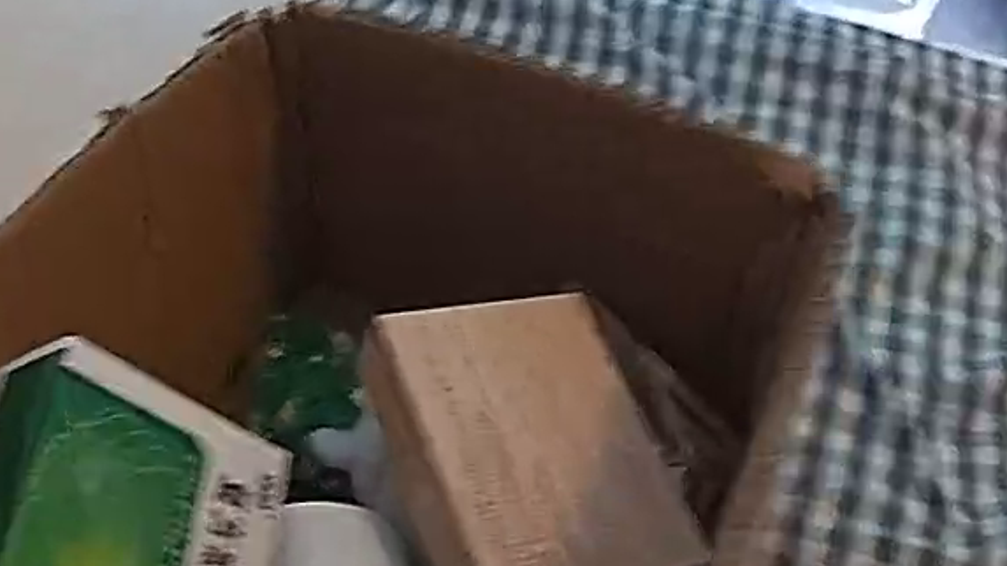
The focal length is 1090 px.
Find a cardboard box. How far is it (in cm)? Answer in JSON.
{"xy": [540, 498], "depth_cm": 31.3}
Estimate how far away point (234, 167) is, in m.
0.383
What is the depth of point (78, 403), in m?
0.248
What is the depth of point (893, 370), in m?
0.482
